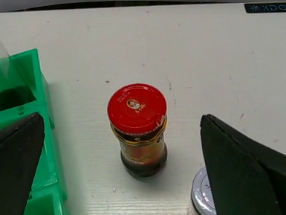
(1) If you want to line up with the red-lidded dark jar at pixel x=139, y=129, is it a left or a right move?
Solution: right
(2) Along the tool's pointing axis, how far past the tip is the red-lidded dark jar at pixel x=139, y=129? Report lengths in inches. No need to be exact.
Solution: 3
